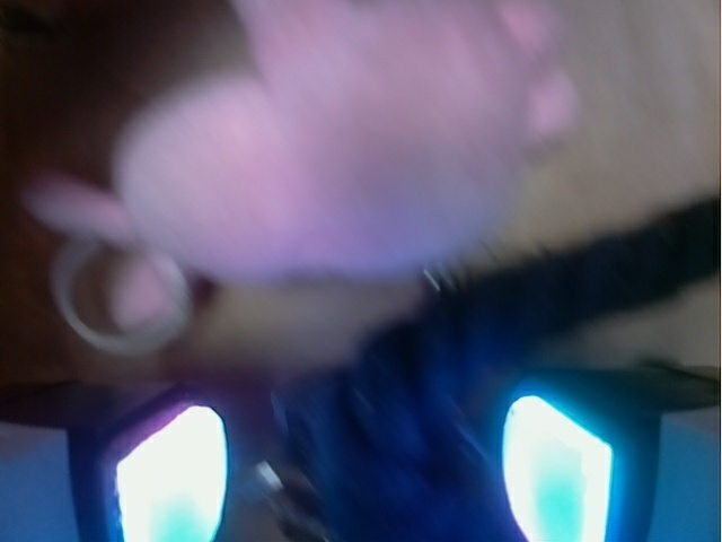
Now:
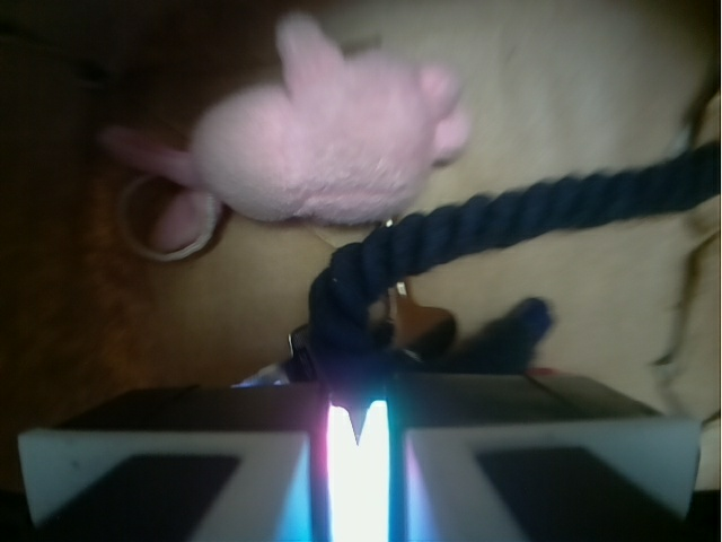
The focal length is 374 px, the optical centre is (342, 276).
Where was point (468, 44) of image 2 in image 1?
out of view
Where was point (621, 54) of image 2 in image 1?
out of view
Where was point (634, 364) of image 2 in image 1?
out of view
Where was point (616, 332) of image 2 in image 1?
out of view
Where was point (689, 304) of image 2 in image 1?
out of view
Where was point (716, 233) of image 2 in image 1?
out of view
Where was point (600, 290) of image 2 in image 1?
out of view
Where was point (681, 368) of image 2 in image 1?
out of view
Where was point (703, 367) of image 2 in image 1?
out of view
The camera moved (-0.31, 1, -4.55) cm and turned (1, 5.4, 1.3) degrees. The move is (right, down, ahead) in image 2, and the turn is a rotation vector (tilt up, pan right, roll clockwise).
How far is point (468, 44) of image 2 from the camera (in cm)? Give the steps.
In image 1: out of view, so can't triangulate
Depth by eye ≈ 11.4 cm
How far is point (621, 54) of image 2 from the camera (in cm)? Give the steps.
In image 1: out of view, so can't triangulate
Depth by eye ≈ 11.2 cm
